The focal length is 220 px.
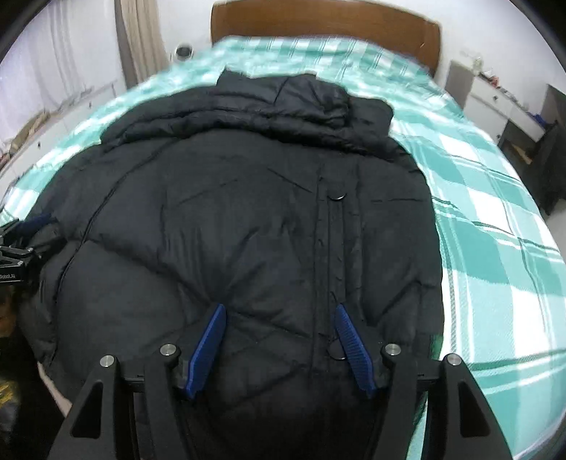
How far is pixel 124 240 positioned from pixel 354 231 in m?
0.143

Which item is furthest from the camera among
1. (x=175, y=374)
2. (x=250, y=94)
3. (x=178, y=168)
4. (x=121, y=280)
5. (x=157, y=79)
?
(x=157, y=79)

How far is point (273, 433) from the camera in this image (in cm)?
6.3

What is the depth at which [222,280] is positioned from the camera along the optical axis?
10.8 cm

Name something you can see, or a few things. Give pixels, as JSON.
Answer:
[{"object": "low cabinet", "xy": [71, 120]}]

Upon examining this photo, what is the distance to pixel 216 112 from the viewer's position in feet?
0.713

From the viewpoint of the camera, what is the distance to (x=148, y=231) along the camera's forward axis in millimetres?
114

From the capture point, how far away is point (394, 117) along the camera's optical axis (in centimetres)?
36.5

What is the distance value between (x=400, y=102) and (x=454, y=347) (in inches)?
22.97

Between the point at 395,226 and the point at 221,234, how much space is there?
10.8 centimetres

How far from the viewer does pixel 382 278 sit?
0.111m

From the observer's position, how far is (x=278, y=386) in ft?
0.255

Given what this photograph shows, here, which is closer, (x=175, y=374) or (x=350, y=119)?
(x=175, y=374)

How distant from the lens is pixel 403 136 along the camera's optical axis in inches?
12.09

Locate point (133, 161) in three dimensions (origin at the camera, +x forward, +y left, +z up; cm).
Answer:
(16.9, 13.9, 6.8)

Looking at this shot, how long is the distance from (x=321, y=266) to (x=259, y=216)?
0.150 feet

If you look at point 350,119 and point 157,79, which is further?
point 157,79

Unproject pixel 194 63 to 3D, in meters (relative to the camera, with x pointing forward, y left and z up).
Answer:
(0.978, 0.514, 1.011)
